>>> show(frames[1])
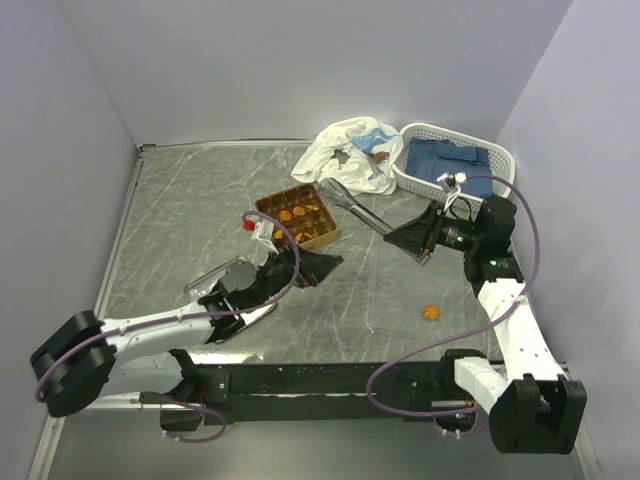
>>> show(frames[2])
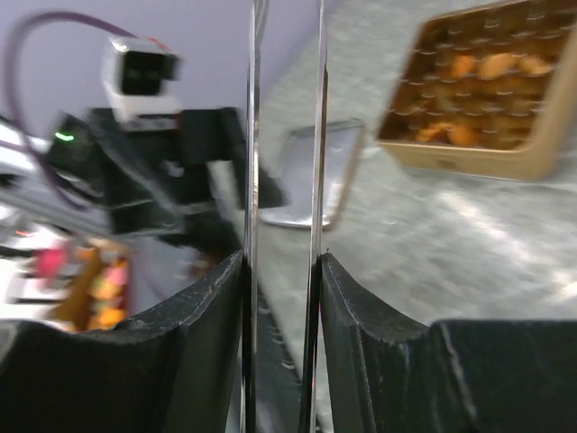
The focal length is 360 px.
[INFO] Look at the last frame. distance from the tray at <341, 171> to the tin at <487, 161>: 9.0 inches
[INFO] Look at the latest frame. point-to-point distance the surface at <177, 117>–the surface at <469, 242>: 12.4 inches
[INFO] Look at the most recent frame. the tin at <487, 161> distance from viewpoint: 13.7 inches
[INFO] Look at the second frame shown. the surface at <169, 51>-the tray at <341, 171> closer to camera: the surface at <169, 51>
